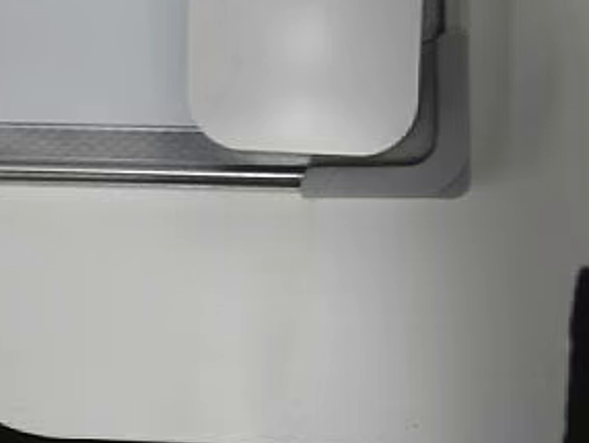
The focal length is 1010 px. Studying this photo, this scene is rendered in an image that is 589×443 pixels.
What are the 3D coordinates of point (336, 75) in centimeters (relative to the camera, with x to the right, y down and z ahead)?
(1.1, -3.7, 25.6)

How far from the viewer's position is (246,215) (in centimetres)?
29.8

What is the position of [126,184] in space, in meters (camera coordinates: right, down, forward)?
(-0.050, -0.011, 0.300)

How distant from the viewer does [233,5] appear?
25.7 cm

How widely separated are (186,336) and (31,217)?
5.9 cm

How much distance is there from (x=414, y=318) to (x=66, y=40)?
13.1cm

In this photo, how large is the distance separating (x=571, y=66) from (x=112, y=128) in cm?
13.5

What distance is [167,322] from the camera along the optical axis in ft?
0.985

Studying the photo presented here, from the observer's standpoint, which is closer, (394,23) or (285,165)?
(394,23)

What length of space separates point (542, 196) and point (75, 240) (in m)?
0.138

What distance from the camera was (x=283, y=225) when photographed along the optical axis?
297 mm

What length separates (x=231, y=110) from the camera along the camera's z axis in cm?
26.0

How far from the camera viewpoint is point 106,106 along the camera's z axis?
29.7cm

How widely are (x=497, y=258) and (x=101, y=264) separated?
0.116 meters

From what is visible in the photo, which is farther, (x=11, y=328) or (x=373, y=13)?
(x=11, y=328)

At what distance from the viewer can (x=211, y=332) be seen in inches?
11.78

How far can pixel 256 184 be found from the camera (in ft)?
0.973

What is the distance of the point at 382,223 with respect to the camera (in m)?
0.296

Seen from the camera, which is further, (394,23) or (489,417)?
(489,417)

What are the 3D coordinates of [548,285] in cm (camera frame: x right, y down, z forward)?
(7.2, 1.8, 29.2)

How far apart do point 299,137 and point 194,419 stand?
94 millimetres
